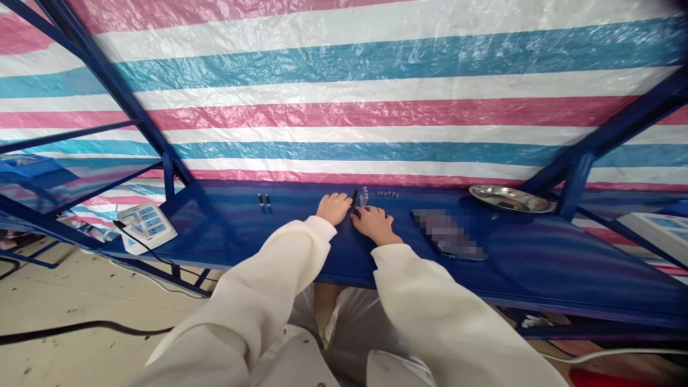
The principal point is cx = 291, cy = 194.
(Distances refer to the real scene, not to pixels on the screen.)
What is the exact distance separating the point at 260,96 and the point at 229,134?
0.569 feet

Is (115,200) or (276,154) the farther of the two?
(115,200)

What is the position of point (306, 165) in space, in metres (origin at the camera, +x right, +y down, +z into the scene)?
(0.049, -0.129, 0.571)

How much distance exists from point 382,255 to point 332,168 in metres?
0.367

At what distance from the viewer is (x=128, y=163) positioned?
2.321ft

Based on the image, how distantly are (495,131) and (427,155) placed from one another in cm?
14.5

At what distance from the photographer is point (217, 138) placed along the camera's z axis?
0.556m

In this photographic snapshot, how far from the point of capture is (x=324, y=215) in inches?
14.96

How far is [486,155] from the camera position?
484 millimetres

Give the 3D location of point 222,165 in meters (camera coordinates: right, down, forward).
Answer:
(-0.256, -0.143, 0.630)

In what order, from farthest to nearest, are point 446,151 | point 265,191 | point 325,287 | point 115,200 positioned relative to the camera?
point 115,200
point 325,287
point 265,191
point 446,151

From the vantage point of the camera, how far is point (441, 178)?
1.787 feet

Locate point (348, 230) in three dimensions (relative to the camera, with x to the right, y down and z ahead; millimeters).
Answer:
(139, 117, 421)

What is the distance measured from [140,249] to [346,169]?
1.994 feet

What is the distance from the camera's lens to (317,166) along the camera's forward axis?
57.0 cm

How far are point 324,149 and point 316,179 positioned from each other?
0.134 metres

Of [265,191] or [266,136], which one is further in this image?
[265,191]

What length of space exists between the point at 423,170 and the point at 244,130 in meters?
0.590

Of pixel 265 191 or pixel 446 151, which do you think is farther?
pixel 265 191

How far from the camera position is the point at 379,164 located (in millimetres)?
542

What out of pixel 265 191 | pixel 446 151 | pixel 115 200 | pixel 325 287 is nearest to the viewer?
pixel 446 151

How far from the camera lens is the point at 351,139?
50.1 cm

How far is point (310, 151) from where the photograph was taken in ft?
1.763
